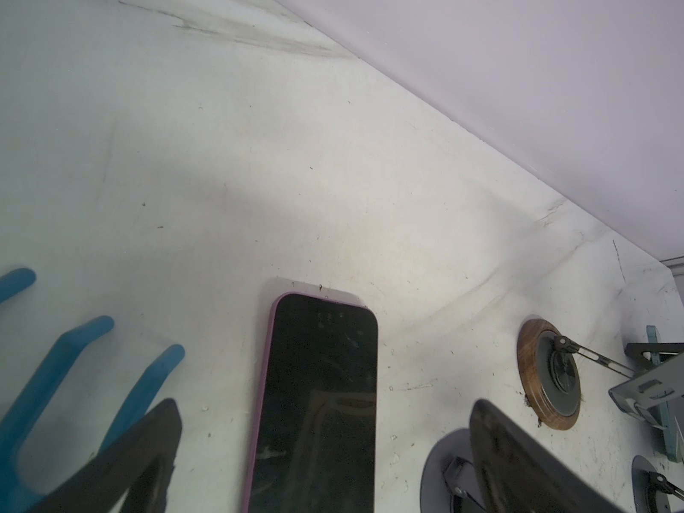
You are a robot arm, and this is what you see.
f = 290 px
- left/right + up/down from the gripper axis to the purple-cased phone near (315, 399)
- left 7 millimetres / down 50 millimetres
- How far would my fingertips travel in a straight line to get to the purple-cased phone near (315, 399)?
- 66 millimetres
